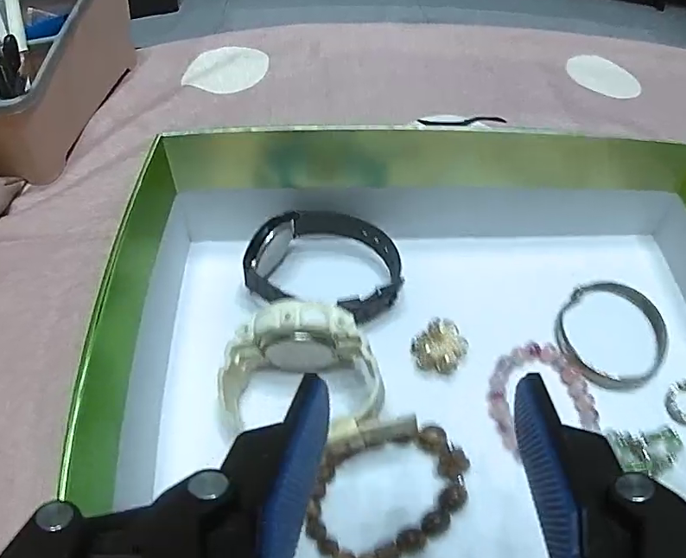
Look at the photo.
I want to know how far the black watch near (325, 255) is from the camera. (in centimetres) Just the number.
27.0
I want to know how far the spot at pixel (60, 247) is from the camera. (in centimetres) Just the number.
27.8
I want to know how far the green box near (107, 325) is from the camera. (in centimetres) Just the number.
17.1
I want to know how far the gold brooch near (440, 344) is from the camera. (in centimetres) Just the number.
22.7
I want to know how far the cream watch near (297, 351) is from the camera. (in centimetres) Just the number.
20.9
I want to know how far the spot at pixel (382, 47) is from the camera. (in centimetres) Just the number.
40.7
